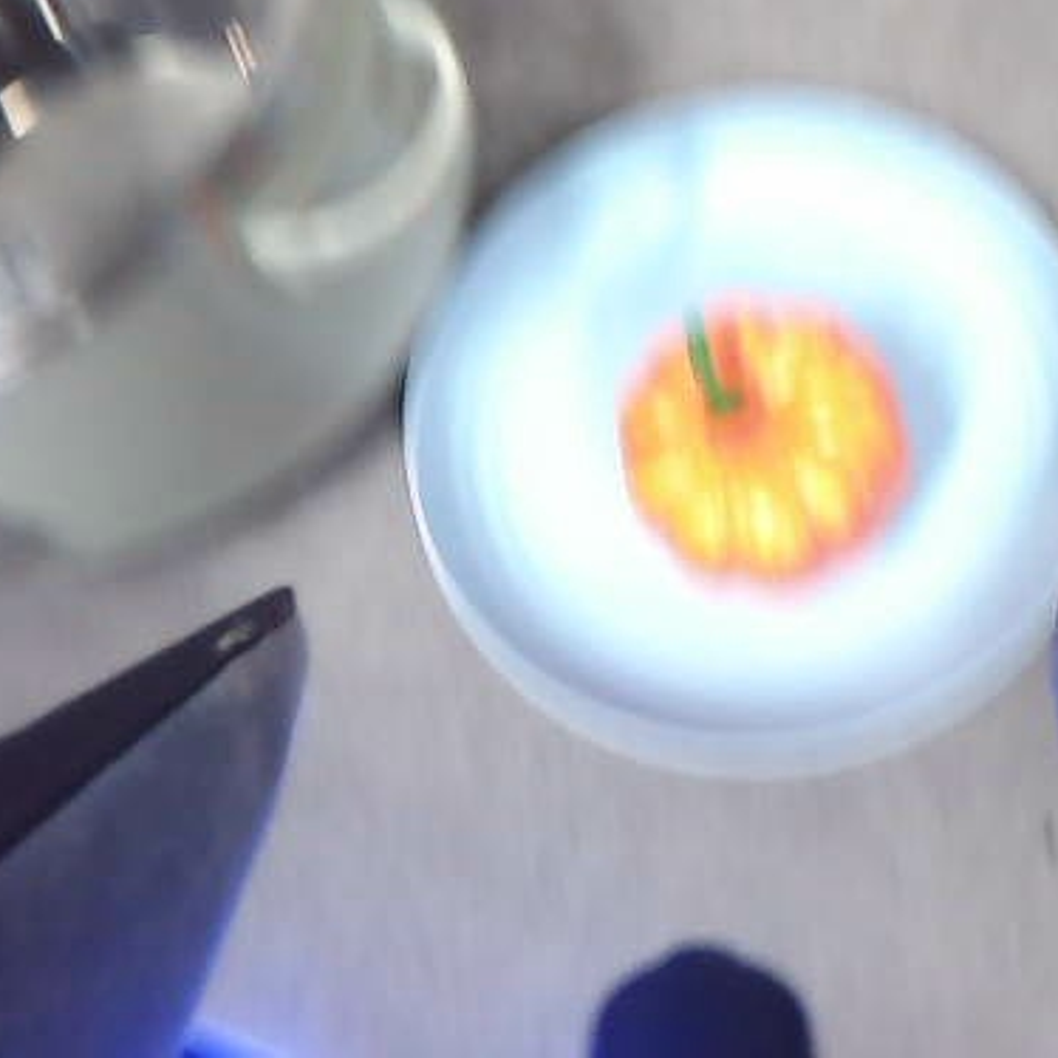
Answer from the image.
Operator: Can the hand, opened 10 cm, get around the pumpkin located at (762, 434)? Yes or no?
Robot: yes
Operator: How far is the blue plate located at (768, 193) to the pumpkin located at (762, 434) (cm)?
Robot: ~11 cm
